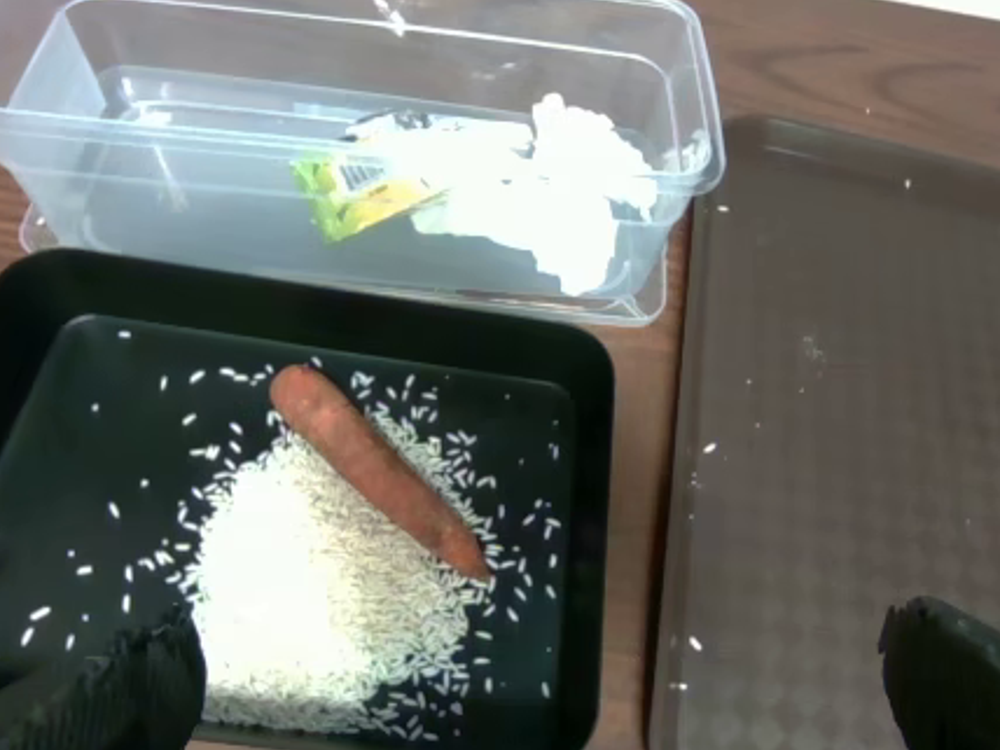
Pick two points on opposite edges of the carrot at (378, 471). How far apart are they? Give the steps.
True size ≈ 12.4 cm
Endpoints: (280, 373), (485, 578)
Size in pixels = √((485 − 280)² + (578 − 373)²) = 290 px
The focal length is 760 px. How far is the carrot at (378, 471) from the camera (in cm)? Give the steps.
Distance = focal length × true size ÷ size in pixels = 760 × 12.4 ÷ 290 = 32.5 cm
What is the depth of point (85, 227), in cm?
35.0
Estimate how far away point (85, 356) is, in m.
0.348
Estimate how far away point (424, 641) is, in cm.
30.9
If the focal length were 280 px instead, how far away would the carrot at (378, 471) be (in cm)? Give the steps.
Distance = focal length × true size ÷ size in pixels = 280 × 12.4 ÷ 290 = 12.0 cm
